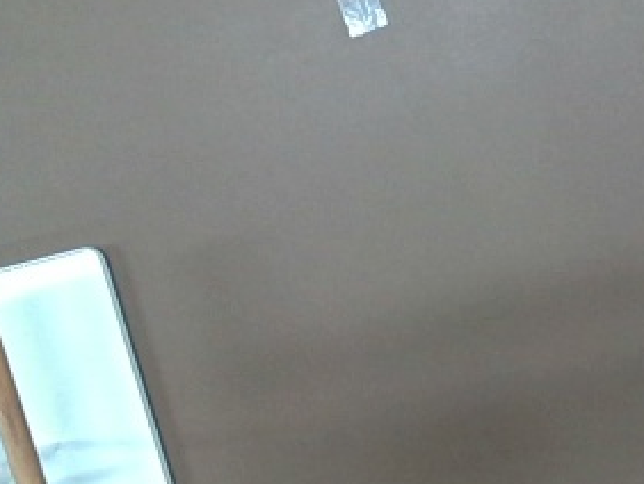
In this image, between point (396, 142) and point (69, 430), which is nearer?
point (396, 142)

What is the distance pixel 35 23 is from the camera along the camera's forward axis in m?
0.572

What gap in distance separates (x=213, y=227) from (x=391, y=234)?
0.367 ft

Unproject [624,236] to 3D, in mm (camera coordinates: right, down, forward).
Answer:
(185, -3, 522)

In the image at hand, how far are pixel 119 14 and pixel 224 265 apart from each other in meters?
0.167

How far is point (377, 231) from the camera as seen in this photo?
55.0cm

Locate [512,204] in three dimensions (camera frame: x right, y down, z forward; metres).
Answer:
(0.117, -0.023, 0.532)

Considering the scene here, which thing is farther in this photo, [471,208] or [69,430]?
[69,430]

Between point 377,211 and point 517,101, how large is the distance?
0.108 m

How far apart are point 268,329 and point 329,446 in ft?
0.277

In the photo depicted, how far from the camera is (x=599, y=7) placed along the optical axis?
50.7 centimetres

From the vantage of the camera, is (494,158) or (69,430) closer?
(494,158)

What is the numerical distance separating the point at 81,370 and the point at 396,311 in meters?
0.205

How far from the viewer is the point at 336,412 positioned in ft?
1.870

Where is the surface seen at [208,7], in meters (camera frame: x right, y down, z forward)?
(-0.067, -0.143, 0.551)

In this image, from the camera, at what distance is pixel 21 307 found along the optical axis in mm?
591

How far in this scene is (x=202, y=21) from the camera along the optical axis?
0.553m

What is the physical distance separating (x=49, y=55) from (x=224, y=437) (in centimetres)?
26.4

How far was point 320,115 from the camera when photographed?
547 millimetres

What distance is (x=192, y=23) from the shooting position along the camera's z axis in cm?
55.4

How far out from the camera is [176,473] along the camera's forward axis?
1.951 ft
